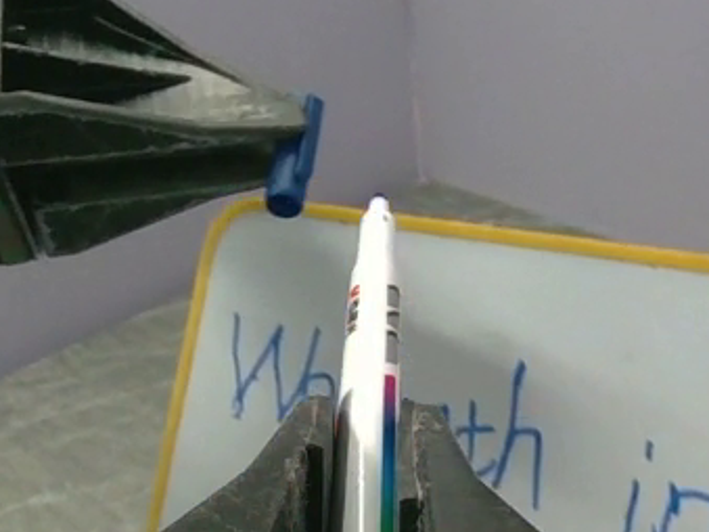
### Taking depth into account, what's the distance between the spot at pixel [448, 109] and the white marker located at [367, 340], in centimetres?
about 84.4 centimetres

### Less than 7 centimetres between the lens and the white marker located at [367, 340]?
no

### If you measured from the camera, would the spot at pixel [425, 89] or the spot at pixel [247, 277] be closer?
the spot at pixel [247, 277]

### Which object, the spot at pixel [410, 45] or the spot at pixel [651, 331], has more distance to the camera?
the spot at pixel [410, 45]

